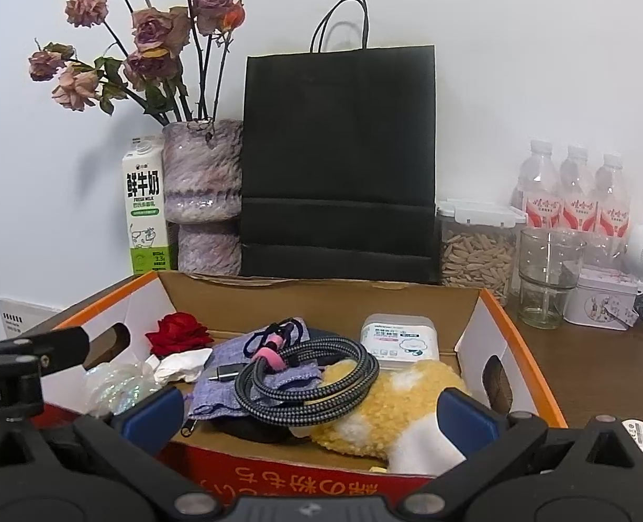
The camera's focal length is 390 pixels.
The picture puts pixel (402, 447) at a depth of 18.3 centimetres.
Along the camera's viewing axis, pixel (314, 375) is 23.1 centimetres out.
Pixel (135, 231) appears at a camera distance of 58.7 centimetres.
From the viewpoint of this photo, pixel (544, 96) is 47.1 centimetres away.
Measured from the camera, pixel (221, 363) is 31.3 centimetres away.
